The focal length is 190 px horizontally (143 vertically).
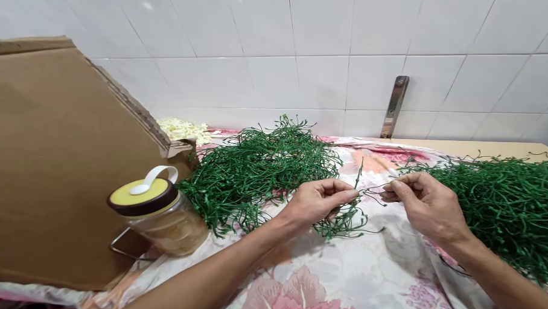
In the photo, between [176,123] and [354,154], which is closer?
[354,154]

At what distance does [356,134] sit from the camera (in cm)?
65.6

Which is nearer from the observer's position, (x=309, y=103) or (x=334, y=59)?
(x=334, y=59)

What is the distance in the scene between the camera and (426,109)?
1.695 feet

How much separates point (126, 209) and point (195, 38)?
0.59m

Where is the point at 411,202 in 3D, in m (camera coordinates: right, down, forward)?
(0.191, 0.088, 0.235)

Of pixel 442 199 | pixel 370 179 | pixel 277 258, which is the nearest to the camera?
pixel 442 199

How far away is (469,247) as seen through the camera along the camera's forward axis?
0.18 meters

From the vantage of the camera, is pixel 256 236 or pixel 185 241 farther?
pixel 185 241

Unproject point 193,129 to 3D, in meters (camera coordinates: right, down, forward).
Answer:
(-0.272, -0.117, 0.789)

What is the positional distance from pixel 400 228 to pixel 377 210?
56 millimetres

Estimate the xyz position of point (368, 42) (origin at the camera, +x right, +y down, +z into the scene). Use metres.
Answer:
(0.239, -0.375, 0.452)

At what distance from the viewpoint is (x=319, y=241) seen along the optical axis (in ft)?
1.11

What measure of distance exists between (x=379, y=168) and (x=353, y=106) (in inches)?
11.12

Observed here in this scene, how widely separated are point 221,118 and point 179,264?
1.952 ft

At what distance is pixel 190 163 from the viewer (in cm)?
50.6

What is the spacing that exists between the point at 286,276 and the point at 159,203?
23.1 cm

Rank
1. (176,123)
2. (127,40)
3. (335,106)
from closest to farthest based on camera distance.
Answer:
(335,106), (127,40), (176,123)

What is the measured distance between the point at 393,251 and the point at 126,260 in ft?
1.46

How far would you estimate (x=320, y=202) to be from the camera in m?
0.27

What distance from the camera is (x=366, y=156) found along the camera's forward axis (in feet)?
1.71

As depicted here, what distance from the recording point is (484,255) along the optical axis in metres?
0.17

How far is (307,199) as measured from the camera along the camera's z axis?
28.0 centimetres
